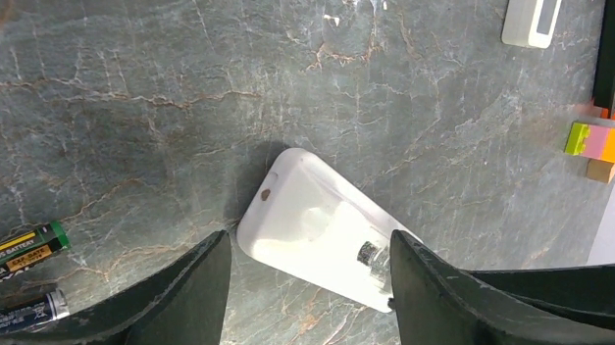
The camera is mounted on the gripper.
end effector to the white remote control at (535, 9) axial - 17 centimeters
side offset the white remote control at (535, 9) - 14 centimeters right
